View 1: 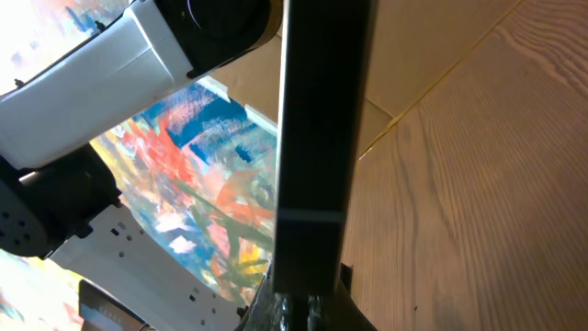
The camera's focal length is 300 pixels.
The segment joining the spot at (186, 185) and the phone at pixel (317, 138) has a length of 1.09 meters.
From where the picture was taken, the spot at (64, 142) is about 0.23 meters away.
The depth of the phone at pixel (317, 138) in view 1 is 0.05 meters.
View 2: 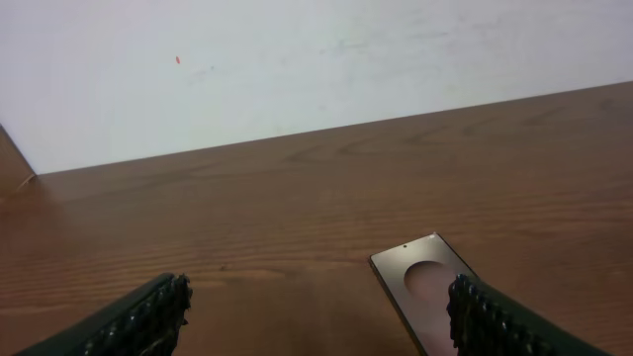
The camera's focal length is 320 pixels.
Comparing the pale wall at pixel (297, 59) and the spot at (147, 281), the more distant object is the pale wall at pixel (297, 59).
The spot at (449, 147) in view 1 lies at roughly 0.46 meters from the camera.
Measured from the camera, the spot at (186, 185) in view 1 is 1.07 meters away.
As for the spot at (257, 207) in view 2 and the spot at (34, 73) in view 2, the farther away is the spot at (34, 73) in view 2.
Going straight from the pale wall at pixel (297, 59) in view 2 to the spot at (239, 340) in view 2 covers 0.44 meters.
